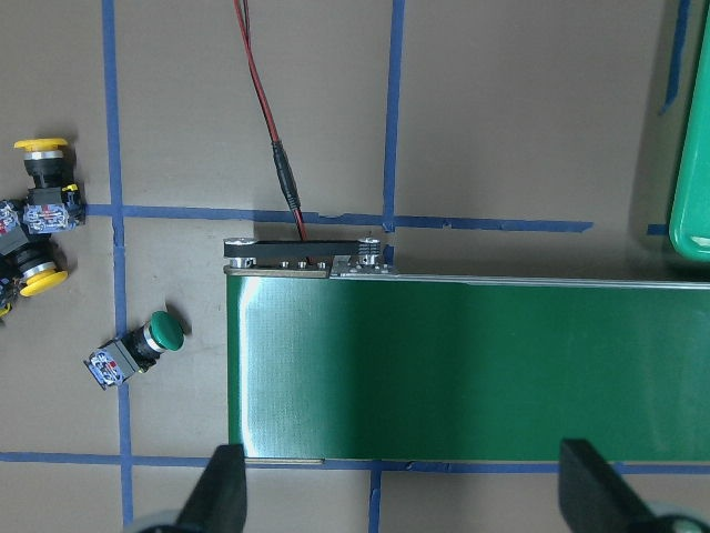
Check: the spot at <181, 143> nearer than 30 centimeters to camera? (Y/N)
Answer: N
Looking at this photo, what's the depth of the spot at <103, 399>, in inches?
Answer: Approx. 19.2 inches
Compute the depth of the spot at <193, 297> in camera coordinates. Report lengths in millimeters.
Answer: Approx. 472 millimeters
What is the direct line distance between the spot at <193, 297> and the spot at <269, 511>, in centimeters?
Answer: Approx. 22.8 centimeters
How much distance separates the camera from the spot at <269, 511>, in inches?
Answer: Approx. 20.1 inches
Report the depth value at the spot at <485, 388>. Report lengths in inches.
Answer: Approx. 16.4 inches
